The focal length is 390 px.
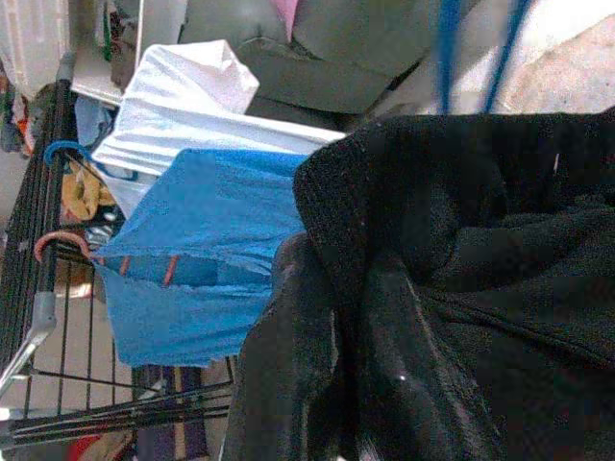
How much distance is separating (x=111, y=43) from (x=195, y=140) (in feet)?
2.031

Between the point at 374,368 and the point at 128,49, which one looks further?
the point at 128,49

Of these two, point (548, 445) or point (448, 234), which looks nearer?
point (548, 445)

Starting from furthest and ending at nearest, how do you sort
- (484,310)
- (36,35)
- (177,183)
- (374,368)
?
(36,35) → (177,183) → (484,310) → (374,368)

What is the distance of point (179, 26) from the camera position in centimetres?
108.0

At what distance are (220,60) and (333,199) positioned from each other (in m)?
0.749

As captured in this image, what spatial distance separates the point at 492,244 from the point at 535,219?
2.7 cm

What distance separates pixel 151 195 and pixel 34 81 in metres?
0.776

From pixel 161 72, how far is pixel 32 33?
57.2 cm

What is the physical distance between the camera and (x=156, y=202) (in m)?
0.622

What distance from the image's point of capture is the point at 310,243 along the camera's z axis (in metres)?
0.075

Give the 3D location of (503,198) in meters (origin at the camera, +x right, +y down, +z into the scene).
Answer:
(0.063, -0.011, 0.124)

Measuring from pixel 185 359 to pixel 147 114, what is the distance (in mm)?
464

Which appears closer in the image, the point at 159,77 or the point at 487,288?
the point at 487,288

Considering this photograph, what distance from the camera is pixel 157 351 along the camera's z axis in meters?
0.691

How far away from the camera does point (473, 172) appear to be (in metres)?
0.115

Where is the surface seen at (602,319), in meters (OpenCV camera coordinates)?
(0.074, 0.022, 0.097)

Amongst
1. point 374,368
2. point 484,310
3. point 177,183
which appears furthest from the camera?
point 177,183

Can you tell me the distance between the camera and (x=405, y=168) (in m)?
0.094

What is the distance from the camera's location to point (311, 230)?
0.072 metres

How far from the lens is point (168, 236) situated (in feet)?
2.150

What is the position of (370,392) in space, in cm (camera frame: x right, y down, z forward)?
(1.0, 2.5, 6.1)

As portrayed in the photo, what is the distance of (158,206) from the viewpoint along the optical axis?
0.628m
